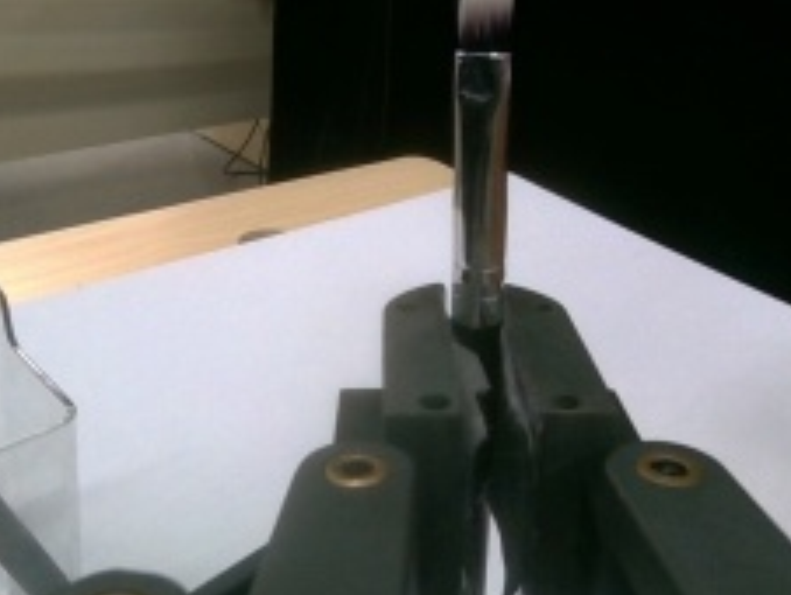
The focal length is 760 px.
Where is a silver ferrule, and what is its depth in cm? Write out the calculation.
Position in the image: (481, 78)
Edges: (478, 327), (483, 54)
Span in the image = √((483 - 478)² + (327 - 54)²) = 273 px
Actual span ≈ 3.3 cm
Distance = focal length × actual span / span in the image = 760 × 3.3 / 273 = 9.2 cm
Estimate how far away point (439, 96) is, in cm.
142.4
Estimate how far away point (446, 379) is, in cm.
8.3
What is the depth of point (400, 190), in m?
0.66
